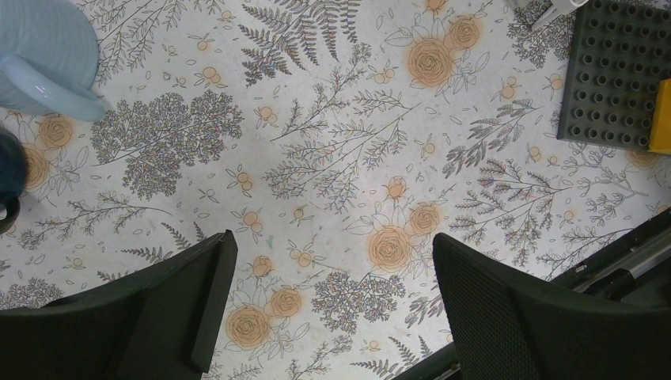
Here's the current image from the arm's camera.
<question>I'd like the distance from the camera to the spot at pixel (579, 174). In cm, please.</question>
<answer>31.7</answer>
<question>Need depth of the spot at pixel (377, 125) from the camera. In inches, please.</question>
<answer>12.0</answer>
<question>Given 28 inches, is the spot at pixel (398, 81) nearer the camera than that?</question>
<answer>yes</answer>
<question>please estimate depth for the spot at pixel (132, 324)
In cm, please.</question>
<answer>7.5</answer>
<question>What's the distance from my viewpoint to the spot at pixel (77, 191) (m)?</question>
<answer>0.294</answer>
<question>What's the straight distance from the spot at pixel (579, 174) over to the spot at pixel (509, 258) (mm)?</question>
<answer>103</answer>
